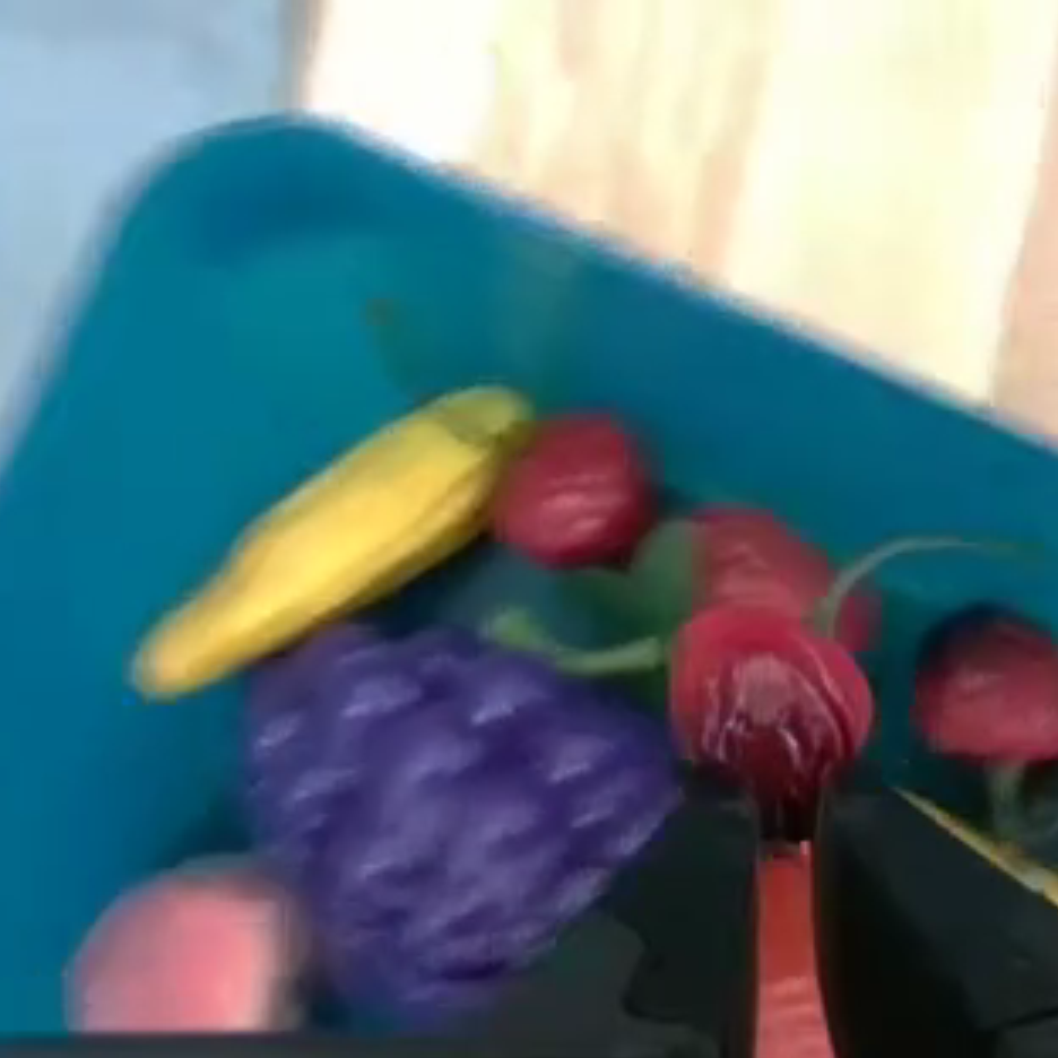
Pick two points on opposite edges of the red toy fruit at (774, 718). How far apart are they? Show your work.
True span ≈ 2.3 cm
Edge pixels: (674, 652), (846, 766)
Span in pixels = √((846 − 674)² + (766 − 652)²) = 206 px
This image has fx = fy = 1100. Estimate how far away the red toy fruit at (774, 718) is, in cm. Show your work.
Distance = focal length × true span / span in pixels = 1100 × 2.3 / 206 = 12.3 cm
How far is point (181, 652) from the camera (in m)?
0.134
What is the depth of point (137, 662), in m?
0.133
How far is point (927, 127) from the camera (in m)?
0.174
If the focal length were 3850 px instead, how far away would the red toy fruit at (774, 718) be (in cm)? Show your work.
Distance = focal length × true span / span in pixels = 3850 × 2.3 / 206 = 43.0 cm
